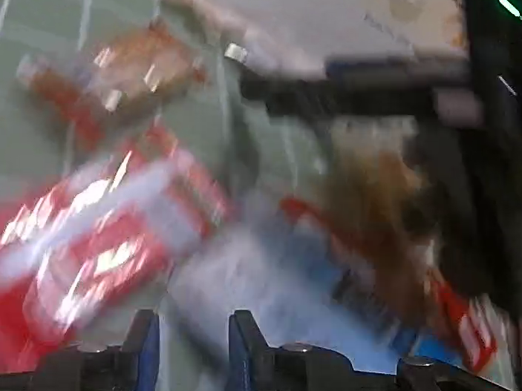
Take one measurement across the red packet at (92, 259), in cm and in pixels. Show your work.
True size ≈ 5.6 cm
Edges: (45, 189), (119, 298)
Size in pixels = √((119 − 45)² + (298 − 189)²) = 132 px
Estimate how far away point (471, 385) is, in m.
0.081
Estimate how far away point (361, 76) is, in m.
0.248
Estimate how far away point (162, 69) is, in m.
0.287
